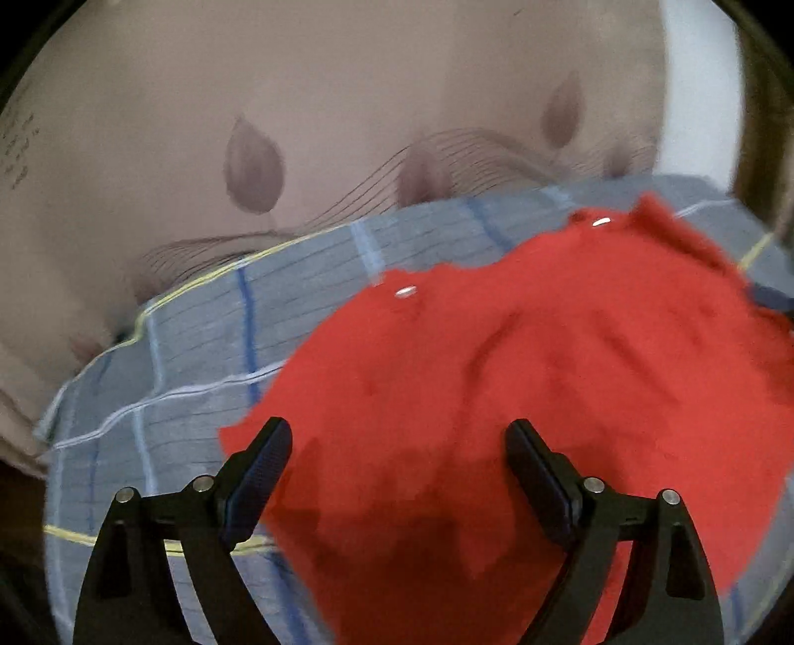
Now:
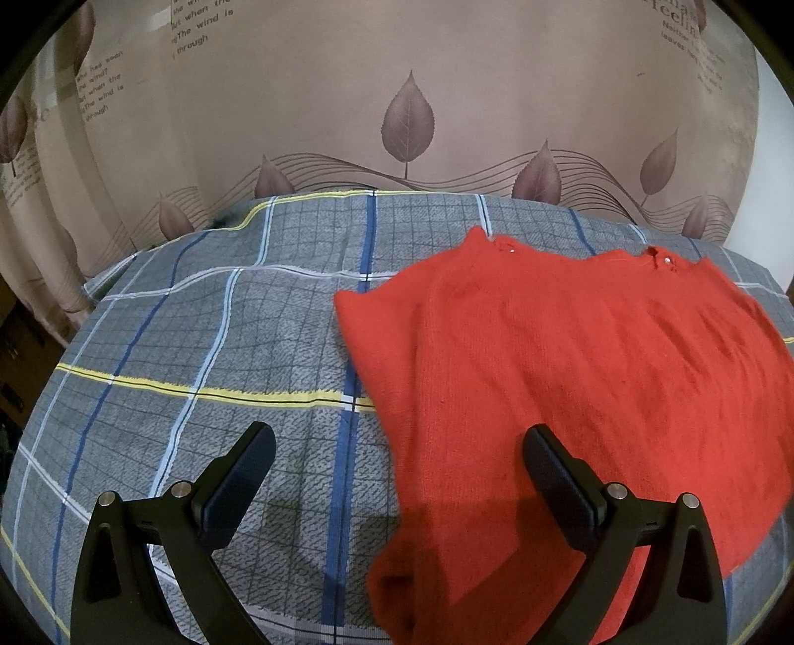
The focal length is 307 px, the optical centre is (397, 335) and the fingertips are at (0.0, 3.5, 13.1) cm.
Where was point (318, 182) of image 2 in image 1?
[186, 269]
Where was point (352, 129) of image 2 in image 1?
[197, 201]
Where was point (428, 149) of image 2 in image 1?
[286, 188]
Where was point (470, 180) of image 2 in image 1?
[344, 205]
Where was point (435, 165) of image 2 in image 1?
[302, 202]
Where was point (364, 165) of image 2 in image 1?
[225, 234]
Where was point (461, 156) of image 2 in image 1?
[327, 181]
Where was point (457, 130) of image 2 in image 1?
[314, 154]
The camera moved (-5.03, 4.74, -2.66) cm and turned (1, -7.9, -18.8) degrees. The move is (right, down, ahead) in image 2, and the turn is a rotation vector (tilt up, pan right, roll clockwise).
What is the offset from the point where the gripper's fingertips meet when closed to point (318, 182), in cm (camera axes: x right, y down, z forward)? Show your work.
Same point in image 1: (186, 269)
Lens distortion: too large to triangulate
Estimated depth ≈ 28.7 cm
Right of the camera ≈ -8.4 cm
Down from the camera ≈ -16.1 cm
From the fingertips = (right, down, depth) - fingertips = (-8.4, -16.1, 28.7) - (0.0, 3.5, 13.1) = (-8.4, -19.6, 15.6) cm
Between the fingers? no
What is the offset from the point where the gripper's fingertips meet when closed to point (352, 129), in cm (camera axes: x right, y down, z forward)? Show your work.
Same point in image 1: (197, 201)
Lens distortion: too large to triangulate
Estimated depth ≈ 24.7 cm
Right of the camera ≈ -4.4 cm
Down from the camera ≈ -20.1 cm
From the fingertips = (right, down, depth) - fingertips = (-4.4, -20.1, 24.7) - (0.0, 3.5, 13.1) = (-4.4, -23.6, 11.6) cm
Between the fingers? no
